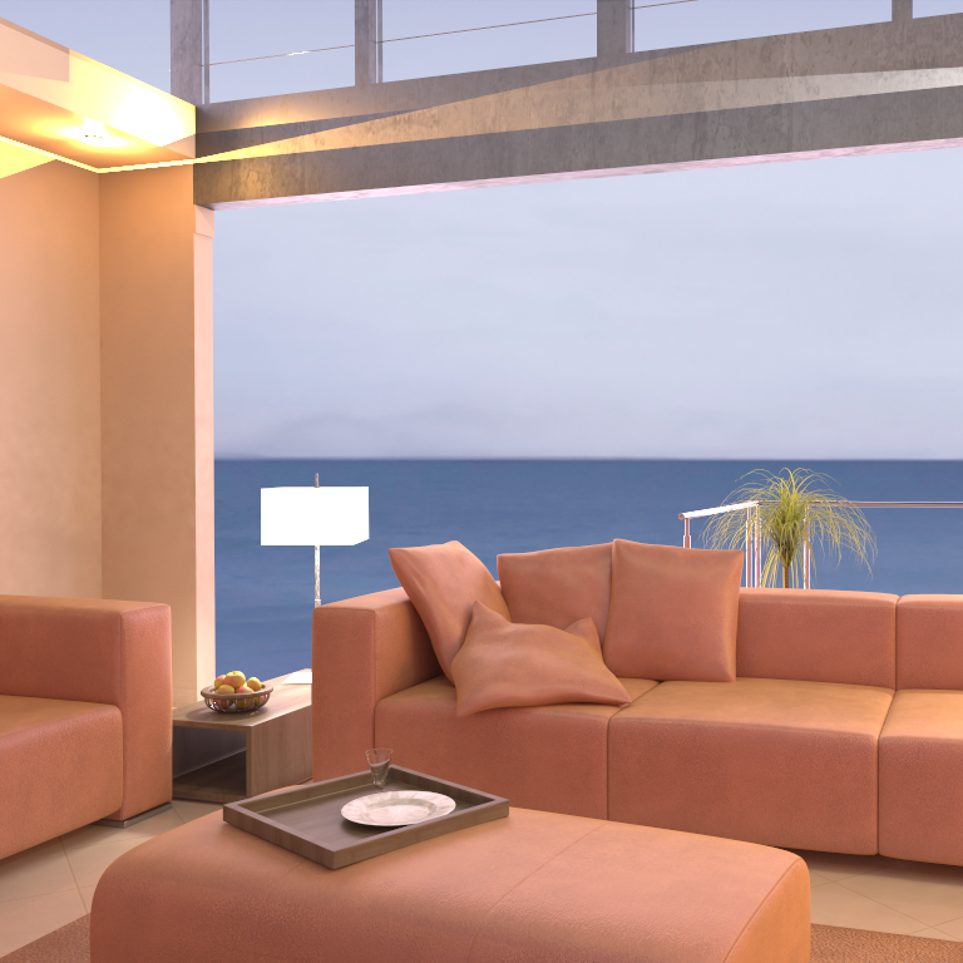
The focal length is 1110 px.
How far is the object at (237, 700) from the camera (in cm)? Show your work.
Edge pixels: (201, 693), (272, 691)
Actual span ≈ 24.6 cm
Apparent span = √((272 - 201)² + (693 - 691)²) = 71 px
Distance = focal length · actual span / apparent span = 1110 · 24.6 / 71 = 384.6 cm
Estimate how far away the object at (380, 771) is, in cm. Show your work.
Edge pixels: (387, 748), (379, 790)
Actual span ≈ 9.8 cm
Apparent span = √((387 - 379)² + (790 - 748)²) = 43 px
Distance = focal length · actual span / apparent span = 1110 · 9.8 / 43 = 253.0 cm
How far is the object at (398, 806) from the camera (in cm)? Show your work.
Edge pixels: (340, 811), (455, 804)
Actual span ≈ 24.5 cm
Apparent span = √((455 - 340)² + (811 - 804)²) = 115 px
Distance = focal length · actual span / apparent span = 1110 · 24.5 / 115 = 236.5 cm
